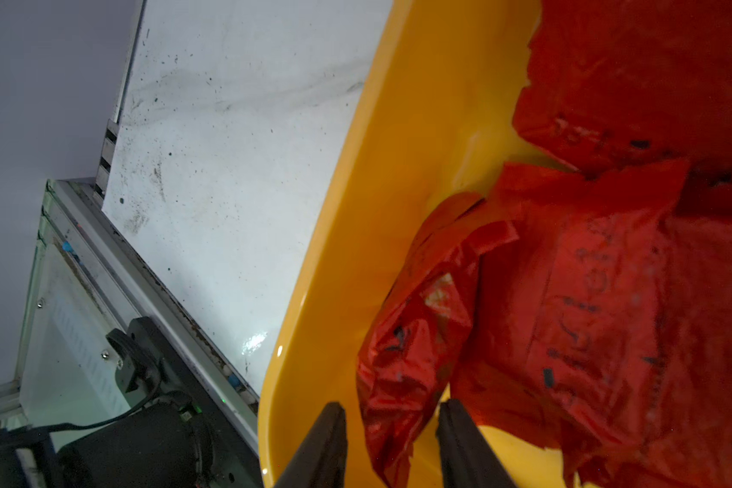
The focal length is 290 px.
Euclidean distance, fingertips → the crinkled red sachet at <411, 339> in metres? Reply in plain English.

Approximately 0.028 m.

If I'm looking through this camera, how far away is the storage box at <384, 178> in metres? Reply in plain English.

0.093 m.

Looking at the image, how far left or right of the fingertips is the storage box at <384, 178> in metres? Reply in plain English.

It's 0.003 m to the left.

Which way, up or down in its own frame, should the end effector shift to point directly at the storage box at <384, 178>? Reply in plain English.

It's up in the gripper's frame.

